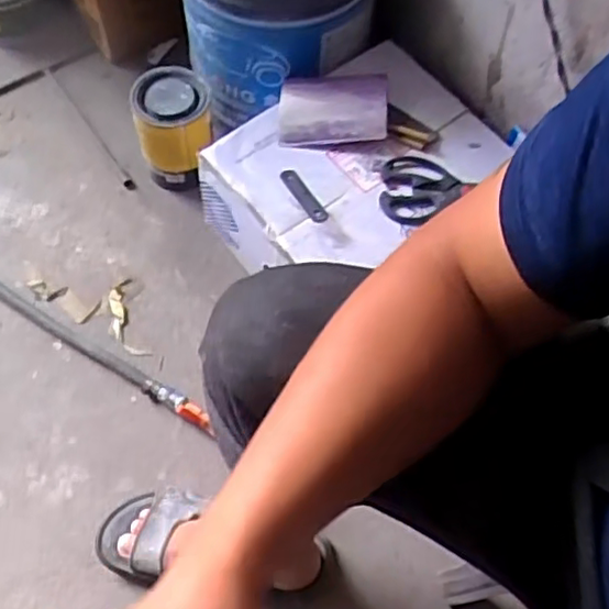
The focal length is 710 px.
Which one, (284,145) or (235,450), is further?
(284,145)

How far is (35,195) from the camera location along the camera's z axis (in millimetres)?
1092

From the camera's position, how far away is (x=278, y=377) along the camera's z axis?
443 millimetres

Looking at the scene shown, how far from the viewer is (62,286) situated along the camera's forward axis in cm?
100.9

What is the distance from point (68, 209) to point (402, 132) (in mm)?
519

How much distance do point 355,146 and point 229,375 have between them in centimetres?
53.7

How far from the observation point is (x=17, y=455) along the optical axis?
2.952 feet

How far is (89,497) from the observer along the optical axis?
87.0cm

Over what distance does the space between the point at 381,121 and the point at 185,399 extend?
0.44 metres

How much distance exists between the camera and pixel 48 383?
949 mm

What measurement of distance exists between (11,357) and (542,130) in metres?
0.81

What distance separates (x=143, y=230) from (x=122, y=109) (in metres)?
0.29

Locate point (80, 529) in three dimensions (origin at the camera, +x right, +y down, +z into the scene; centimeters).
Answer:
(-27.1, 27.2, 85.5)

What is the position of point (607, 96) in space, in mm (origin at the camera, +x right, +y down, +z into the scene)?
(130, -90, 308)

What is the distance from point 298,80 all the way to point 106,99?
16.85 inches

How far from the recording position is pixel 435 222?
0.41 metres

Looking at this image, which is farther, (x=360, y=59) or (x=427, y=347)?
(x=360, y=59)

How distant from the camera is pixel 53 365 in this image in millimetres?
959

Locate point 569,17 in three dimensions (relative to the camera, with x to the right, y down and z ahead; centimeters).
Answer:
(29.9, -32.3, 80.6)

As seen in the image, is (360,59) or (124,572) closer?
(124,572)

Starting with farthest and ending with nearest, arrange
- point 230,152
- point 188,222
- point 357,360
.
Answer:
1. point 188,222
2. point 230,152
3. point 357,360

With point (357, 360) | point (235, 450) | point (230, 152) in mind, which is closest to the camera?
point (357, 360)

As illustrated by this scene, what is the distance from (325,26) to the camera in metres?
0.94
